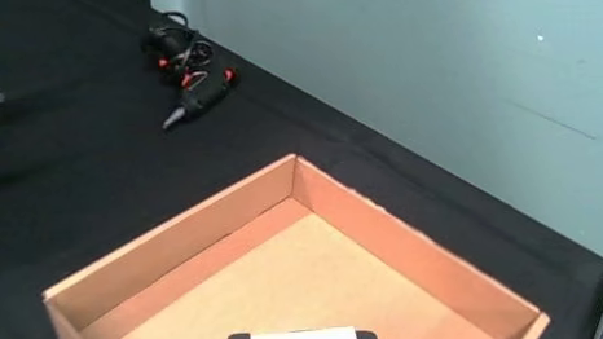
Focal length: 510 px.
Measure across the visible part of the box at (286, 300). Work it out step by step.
True span ≈ 26.3 cm
Endpoints: (49, 313), (506, 289)
Span in the image = √((506 - 49)² + (313 - 289)²) = 458 px
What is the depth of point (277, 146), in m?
0.462
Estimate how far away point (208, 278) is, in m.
0.338
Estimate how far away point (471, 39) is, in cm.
66.7
